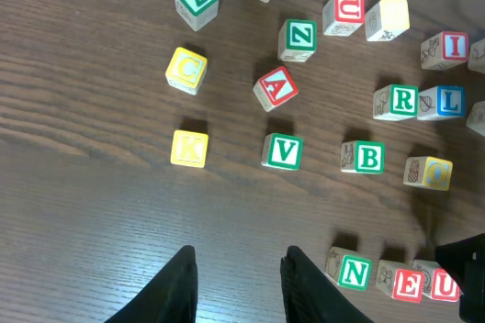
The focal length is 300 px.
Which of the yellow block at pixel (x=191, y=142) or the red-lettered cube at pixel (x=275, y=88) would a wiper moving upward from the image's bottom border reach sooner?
the yellow block
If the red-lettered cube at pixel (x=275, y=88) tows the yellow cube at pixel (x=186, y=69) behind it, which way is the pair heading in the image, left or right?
right
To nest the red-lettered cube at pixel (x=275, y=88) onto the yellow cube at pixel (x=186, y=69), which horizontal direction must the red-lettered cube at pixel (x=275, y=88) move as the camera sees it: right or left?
left
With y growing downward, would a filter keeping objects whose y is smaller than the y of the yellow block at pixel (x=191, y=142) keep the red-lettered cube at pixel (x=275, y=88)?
yes
